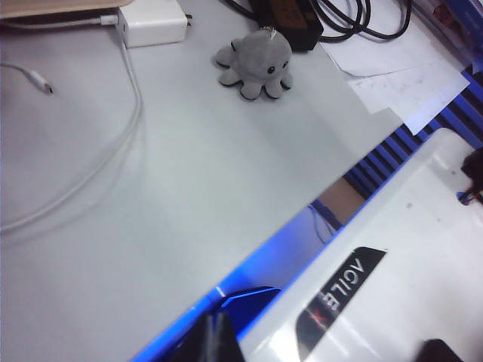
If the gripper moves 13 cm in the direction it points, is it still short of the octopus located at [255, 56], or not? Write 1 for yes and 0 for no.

1

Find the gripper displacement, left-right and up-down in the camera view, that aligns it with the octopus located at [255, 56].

right: 1.4 cm, up: 1.7 cm

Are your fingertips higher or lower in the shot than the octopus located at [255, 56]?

lower

